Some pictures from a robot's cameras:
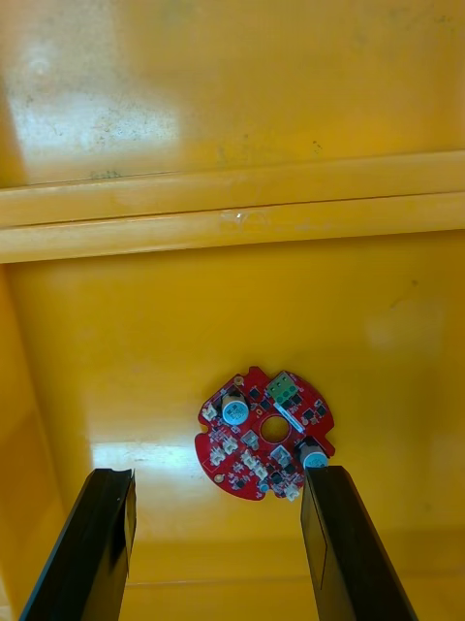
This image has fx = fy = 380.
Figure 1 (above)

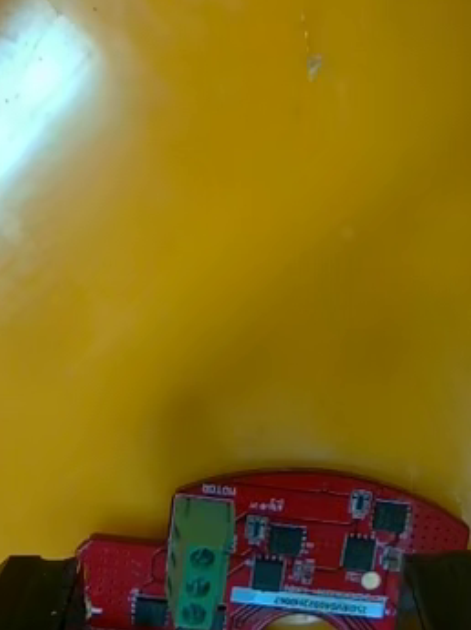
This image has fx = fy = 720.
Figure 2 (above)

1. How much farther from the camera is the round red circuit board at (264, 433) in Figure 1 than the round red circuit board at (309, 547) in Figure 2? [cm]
11.8 cm
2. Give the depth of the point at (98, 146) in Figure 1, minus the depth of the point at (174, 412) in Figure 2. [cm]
8.4 cm
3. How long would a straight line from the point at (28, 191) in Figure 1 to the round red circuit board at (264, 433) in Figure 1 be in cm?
approx. 19.6 cm
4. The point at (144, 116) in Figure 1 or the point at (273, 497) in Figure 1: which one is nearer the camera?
the point at (144, 116) in Figure 1
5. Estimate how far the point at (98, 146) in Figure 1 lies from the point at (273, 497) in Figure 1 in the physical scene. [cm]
approx. 25.9 cm
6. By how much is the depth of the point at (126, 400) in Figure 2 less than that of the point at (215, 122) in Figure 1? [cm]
8.0 cm
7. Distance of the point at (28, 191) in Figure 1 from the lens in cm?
approx. 15.6 cm
